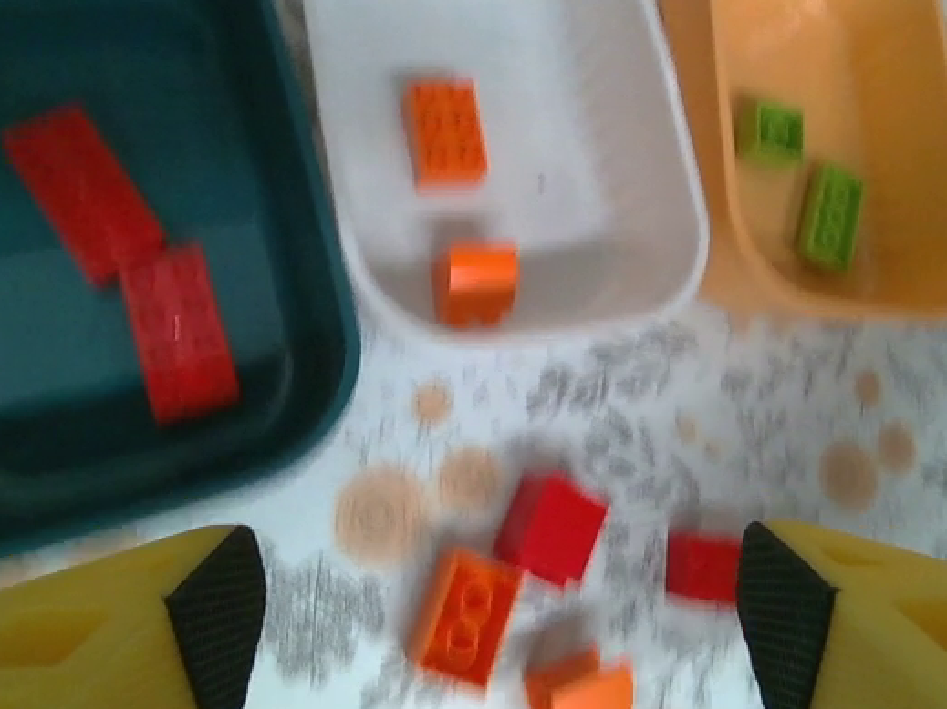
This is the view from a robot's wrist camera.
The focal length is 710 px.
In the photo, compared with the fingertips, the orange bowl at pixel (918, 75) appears higher.
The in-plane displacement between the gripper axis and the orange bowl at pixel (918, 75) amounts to 25.2 cm right and 0.8 cm up.
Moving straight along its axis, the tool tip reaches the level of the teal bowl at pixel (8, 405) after 15.1 cm.
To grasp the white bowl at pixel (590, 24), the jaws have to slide right.
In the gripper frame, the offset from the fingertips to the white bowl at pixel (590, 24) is 5.2 cm right, 3.8 cm up and 32.8 cm forward.
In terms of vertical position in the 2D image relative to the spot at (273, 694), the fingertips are further up.
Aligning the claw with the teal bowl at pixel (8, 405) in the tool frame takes 18.3 cm left and 8.1 cm down.
